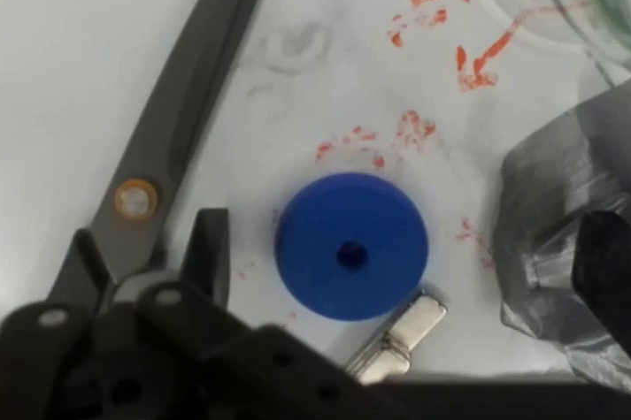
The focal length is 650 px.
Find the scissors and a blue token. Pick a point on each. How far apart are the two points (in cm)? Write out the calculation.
Scissors: pixel (116, 252), depth ~ 16.0 cm
Blue token: pixel (352, 241), depth ~ 16.0 cm
Difference across the image ~ 5.8 cm
Depth difference = 16.0 - 16.0 = 0.0 cm
Total distance = sqrt(difference across the image**2 + depth difference**2) = sqrt(5.8**2 + 0.0**2) = 5.8 cm
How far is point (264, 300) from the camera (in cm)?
17.1
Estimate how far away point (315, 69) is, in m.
0.16
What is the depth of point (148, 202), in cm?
15.6
